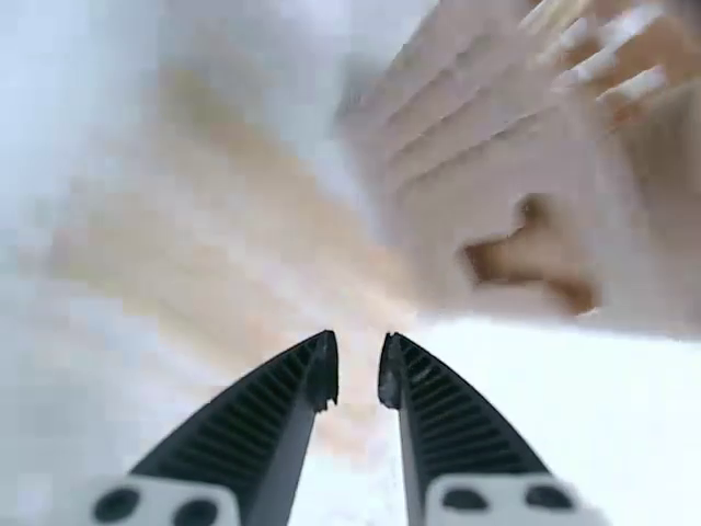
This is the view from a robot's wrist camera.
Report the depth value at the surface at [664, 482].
349 mm

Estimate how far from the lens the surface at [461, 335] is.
302 mm

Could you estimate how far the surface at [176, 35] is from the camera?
263 mm

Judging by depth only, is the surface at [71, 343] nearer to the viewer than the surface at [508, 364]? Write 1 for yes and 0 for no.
1

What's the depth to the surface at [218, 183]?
263 mm

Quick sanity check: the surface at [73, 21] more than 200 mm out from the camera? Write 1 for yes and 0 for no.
1

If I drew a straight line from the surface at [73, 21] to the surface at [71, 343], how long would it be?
162 mm

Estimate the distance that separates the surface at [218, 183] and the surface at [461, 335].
167 mm

